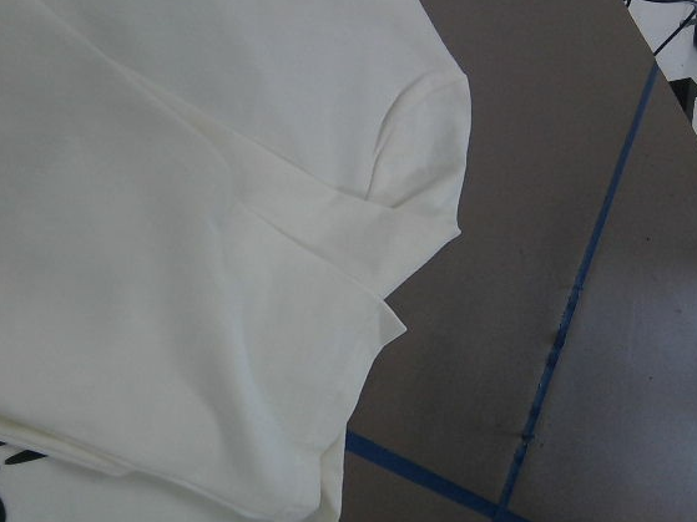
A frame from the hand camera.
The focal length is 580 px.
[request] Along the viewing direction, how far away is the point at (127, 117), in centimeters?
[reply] about 22.6 centimeters
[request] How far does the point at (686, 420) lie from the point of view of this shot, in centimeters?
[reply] about 57.8 centimeters
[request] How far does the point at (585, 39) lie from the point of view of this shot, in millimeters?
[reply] about 438 millimeters
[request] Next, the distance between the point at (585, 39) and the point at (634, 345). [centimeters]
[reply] about 25.7 centimeters
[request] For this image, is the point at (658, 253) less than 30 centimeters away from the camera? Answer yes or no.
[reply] no
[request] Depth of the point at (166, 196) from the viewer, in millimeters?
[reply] about 236 millimeters
